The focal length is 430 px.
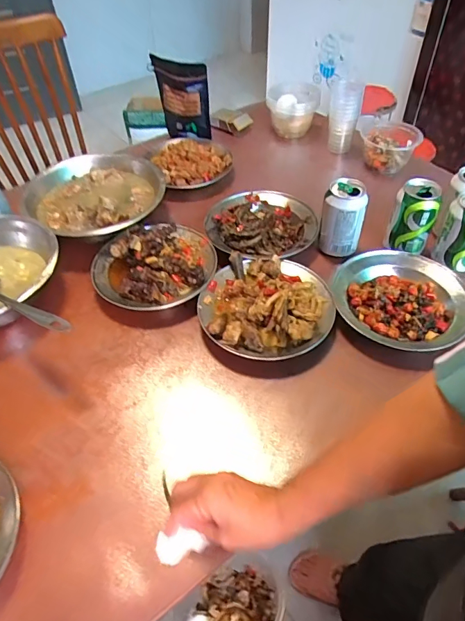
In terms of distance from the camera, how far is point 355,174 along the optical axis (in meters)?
0.894

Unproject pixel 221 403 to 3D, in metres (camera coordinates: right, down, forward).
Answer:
(-0.013, 0.115, 0.532)

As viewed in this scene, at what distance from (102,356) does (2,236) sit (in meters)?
0.300

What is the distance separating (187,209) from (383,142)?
42.1 centimetres

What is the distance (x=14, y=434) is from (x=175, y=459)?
0.627ft

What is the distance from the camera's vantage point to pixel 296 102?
37.29 inches

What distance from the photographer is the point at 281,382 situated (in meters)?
0.555

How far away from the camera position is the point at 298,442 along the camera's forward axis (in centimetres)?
50.9

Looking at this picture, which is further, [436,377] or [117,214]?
[117,214]

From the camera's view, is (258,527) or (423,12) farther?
(423,12)

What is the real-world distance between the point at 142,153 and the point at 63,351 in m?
0.533

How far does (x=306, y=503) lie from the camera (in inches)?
14.67

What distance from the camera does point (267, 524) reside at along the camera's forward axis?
0.377 m

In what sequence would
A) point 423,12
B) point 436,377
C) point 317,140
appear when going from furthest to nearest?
point 423,12, point 317,140, point 436,377

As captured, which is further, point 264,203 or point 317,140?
point 317,140

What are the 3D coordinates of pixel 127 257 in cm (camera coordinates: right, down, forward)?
(-16.7, -8.4, 68.0)

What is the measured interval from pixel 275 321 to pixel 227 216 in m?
0.264

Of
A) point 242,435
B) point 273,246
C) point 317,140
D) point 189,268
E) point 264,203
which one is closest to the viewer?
point 242,435

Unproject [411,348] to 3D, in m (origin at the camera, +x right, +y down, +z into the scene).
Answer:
(0.234, 0.049, 0.560)

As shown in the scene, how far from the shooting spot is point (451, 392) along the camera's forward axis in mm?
308

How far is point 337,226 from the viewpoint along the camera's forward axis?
2.173ft

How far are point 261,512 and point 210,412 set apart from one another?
0.160 metres

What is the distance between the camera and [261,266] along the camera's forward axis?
2.154 ft
